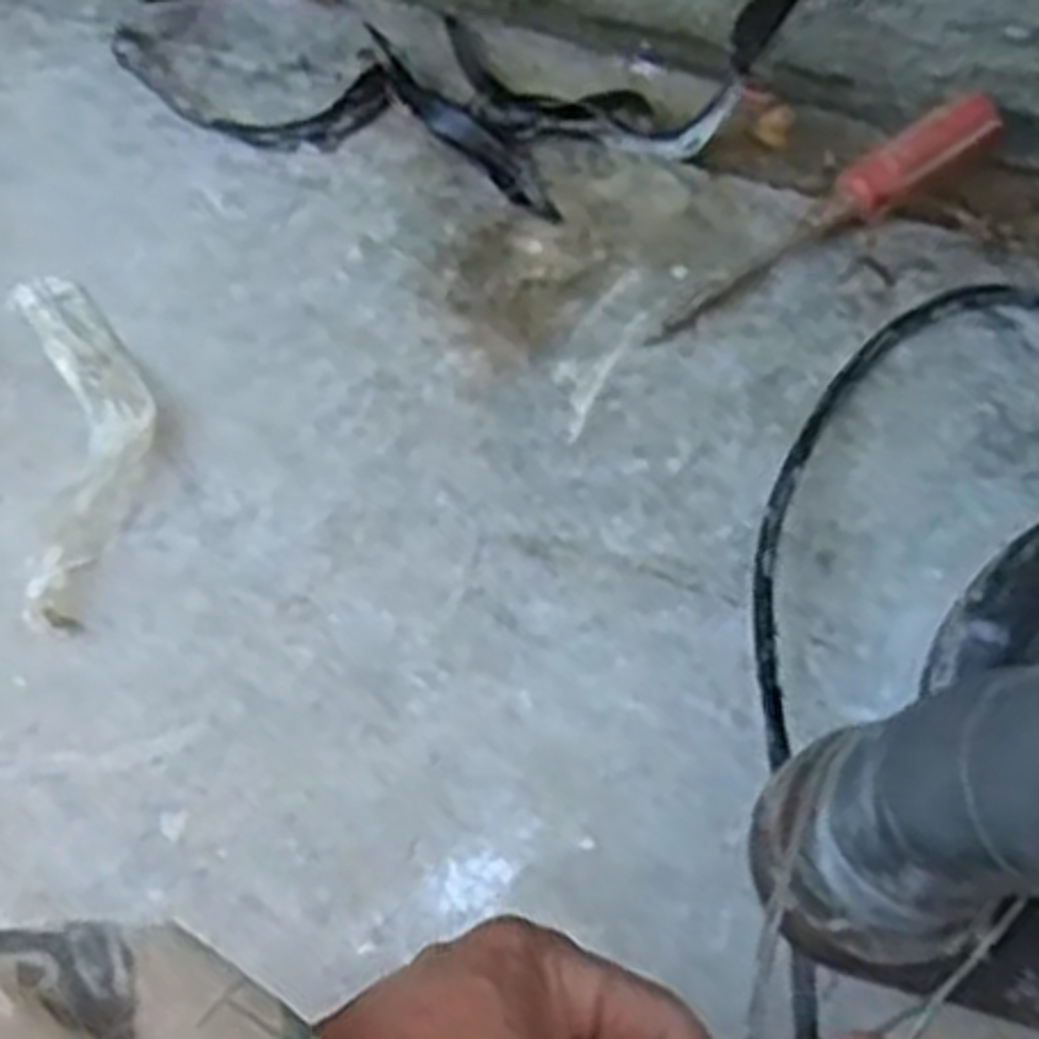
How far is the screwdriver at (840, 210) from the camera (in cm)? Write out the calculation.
Edges: (644, 342), (997, 108)
Physical size across the line of sight ≈ 15.2 cm
Apparent size = √((997 − 644)² + (342 − 108)²) = 424 px
Focal length ≈ 1660 px
Distance from the camera = focal length × physical size / apparent size = 1660 × 15.2 / 424 = 59.5 cm
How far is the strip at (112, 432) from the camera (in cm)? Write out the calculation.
Edges: (54, 275), (72, 632)
Physical size across the line of sight ≈ 12.0 cm
Apparent size = √((72 − 54)² + (632 − 275)²) = 357 px
Distance from the camera = focal length × physical size / apparent size = 1660 × 12.0 / 357 = 55.8 cm
